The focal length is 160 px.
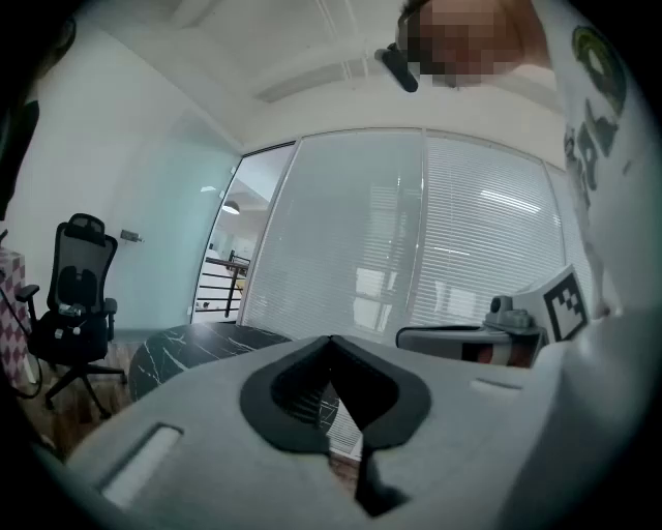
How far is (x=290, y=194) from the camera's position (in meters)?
1.060

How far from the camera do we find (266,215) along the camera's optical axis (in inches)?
42.29

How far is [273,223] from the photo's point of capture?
3.473 ft

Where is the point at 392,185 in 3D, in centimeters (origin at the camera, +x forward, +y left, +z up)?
(80.9, -34.6, 45.7)

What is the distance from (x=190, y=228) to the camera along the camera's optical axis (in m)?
1.110

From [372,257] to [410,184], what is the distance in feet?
1.567

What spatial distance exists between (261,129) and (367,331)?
195.4 centimetres

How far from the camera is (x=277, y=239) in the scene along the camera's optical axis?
101.4cm

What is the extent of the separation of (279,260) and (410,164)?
1.015 meters

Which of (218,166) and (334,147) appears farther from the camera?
(218,166)

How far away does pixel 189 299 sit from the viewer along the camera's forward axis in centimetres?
120.0

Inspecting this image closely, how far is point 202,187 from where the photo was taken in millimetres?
1104

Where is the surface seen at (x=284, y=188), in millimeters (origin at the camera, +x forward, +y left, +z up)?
(1092, 359, 581)

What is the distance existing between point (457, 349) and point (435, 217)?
0.798 meters

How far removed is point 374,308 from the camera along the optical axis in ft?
2.384

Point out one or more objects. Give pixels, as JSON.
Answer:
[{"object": "black office chair", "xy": [72, 301]}]

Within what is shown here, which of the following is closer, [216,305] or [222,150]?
[222,150]

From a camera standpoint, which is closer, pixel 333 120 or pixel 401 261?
pixel 401 261
